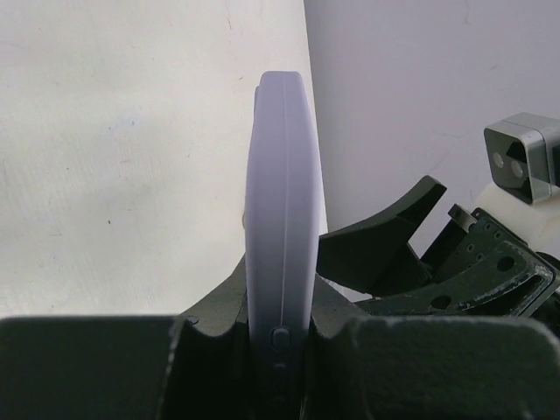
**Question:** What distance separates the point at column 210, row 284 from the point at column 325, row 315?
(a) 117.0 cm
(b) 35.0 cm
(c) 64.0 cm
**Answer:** b

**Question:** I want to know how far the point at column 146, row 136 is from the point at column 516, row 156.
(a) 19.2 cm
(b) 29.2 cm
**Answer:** b

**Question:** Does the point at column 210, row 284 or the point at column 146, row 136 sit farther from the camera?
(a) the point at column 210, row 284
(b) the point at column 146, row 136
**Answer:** a

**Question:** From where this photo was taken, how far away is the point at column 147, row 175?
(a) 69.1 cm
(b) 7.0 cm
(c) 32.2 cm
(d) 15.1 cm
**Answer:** c

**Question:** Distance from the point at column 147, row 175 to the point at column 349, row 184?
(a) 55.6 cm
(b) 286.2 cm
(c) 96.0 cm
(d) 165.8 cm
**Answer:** a

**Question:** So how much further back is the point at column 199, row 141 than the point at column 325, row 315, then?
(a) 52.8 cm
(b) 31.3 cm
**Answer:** b

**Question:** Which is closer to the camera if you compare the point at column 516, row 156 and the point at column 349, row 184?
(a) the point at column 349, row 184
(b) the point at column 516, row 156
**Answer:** b

